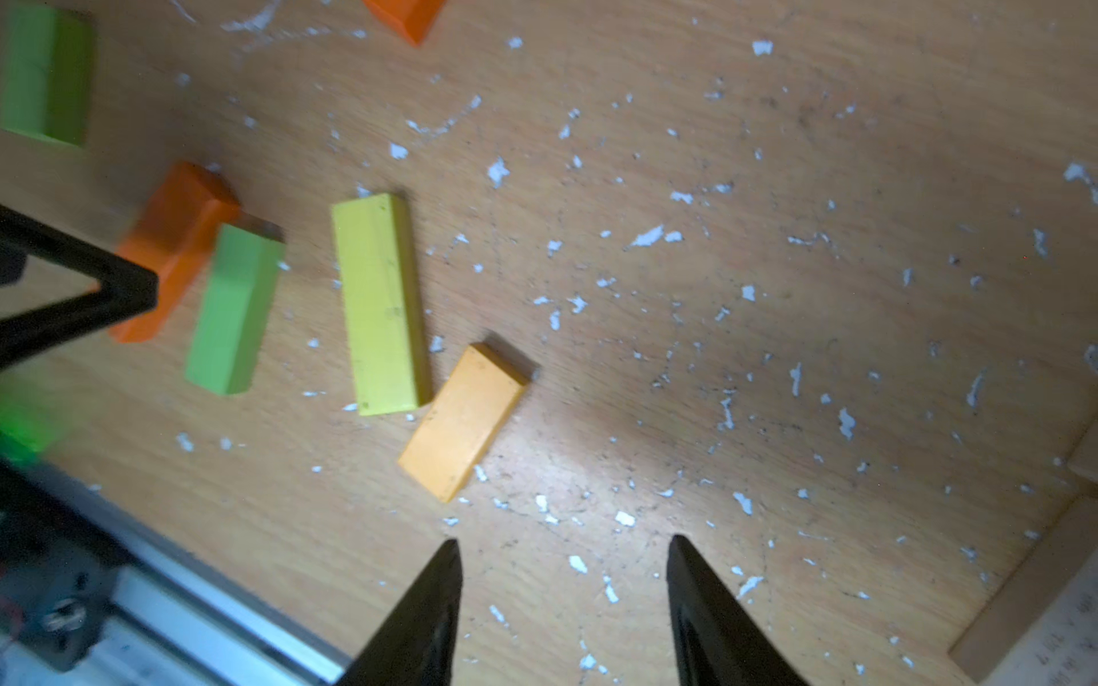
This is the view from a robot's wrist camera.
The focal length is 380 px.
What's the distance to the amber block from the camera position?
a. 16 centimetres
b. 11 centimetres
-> a
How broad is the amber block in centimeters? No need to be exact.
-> 3 centimetres.
